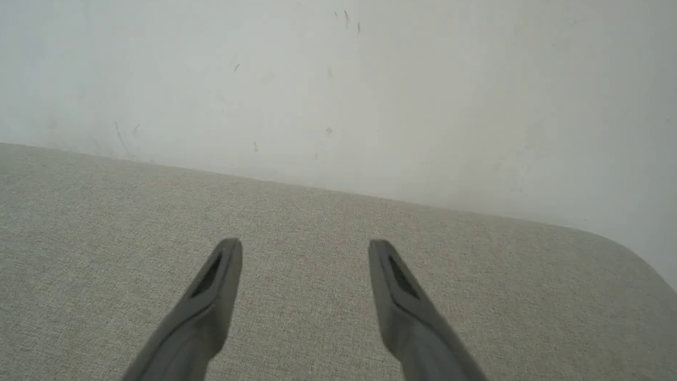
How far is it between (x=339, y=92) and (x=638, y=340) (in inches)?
16.97

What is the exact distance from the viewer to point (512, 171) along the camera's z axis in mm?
559

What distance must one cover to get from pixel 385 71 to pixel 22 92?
2.109 ft

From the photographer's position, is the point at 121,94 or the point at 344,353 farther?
the point at 121,94

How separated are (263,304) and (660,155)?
574mm

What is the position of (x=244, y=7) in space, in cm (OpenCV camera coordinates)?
(-12.9, -25.1, 48.6)

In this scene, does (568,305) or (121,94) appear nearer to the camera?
(568,305)

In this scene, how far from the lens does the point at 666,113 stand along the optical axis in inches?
19.27

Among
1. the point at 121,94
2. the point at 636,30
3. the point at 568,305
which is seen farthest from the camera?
the point at 121,94

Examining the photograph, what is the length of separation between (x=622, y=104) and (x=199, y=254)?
55.3 cm

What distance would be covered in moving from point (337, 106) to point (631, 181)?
0.440 metres

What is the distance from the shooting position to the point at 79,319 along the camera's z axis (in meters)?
0.245

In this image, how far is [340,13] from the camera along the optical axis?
47.7cm

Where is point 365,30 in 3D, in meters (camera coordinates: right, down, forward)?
(0.034, -0.212, 0.483)

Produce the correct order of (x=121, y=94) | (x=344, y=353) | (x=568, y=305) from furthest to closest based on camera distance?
(x=121, y=94)
(x=568, y=305)
(x=344, y=353)

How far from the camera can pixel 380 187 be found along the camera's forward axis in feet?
1.970

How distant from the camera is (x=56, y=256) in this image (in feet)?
0.961

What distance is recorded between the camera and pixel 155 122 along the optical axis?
0.593 metres

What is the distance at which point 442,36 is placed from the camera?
0.477m

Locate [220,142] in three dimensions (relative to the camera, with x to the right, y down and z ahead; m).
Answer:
(-0.202, -0.081, 0.598)

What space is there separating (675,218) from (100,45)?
926mm

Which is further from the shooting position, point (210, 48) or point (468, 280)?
point (210, 48)

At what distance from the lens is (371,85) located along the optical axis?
520mm
